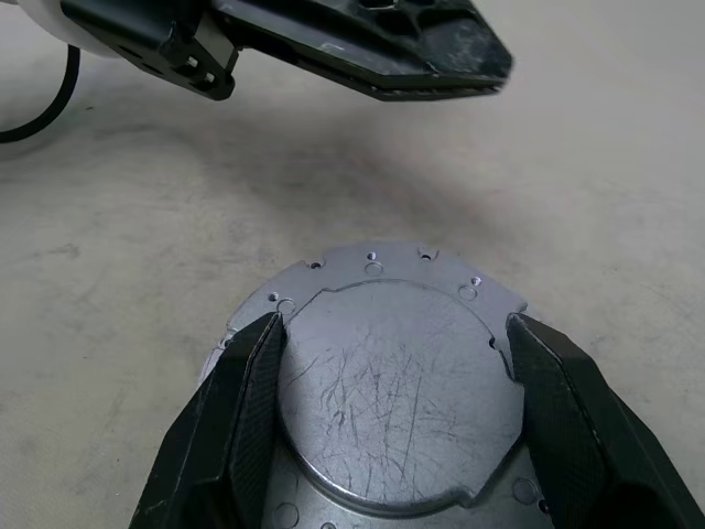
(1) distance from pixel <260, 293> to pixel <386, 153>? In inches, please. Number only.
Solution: 3.5
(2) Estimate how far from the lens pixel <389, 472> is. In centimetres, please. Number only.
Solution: 8.4
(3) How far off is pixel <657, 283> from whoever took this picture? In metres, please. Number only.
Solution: 0.139
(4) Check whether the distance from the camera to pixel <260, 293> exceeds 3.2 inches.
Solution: Yes.
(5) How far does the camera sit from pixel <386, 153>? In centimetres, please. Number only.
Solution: 17.6
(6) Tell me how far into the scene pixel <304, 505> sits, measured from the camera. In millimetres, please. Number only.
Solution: 83
